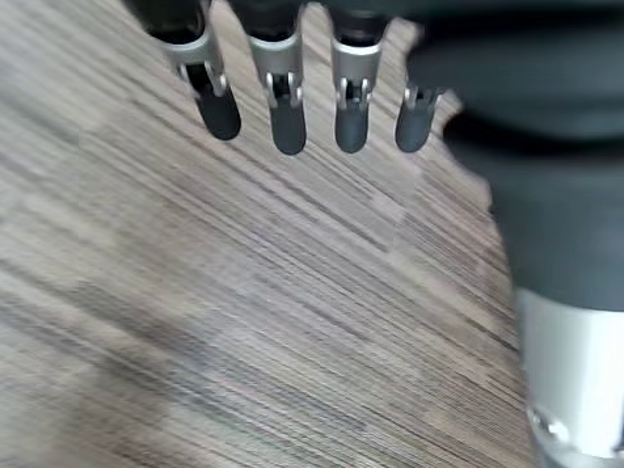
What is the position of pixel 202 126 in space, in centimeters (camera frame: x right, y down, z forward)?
(-16.0, -15.6, 65.1)

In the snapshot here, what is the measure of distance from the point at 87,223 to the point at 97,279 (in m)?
0.07

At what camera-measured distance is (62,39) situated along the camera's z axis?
0.62 meters

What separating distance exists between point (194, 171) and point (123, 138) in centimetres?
9.6

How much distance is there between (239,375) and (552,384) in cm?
50.9

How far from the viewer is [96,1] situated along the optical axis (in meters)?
0.66

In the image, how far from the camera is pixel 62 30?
24.67 inches

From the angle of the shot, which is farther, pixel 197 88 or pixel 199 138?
pixel 199 138

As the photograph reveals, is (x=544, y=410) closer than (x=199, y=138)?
Yes

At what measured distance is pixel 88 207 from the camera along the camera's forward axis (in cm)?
55.2

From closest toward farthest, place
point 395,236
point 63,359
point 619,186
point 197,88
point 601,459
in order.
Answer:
point 619,186
point 601,459
point 197,88
point 63,359
point 395,236

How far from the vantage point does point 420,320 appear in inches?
27.20

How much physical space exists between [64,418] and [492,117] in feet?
1.79

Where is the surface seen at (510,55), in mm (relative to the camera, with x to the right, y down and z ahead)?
(25, -22, 54)

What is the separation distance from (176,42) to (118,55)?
61.1 centimetres

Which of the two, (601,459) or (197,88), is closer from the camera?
(601,459)

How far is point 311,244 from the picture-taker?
652 mm

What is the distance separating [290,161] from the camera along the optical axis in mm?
688

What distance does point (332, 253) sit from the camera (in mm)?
663

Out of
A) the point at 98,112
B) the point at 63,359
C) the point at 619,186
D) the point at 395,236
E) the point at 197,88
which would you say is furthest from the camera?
the point at 395,236

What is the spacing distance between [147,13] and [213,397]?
0.50 m

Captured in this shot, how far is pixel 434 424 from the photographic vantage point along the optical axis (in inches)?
24.82

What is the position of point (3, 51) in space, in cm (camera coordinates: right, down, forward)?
(-39.1, -22.7, 58.9)
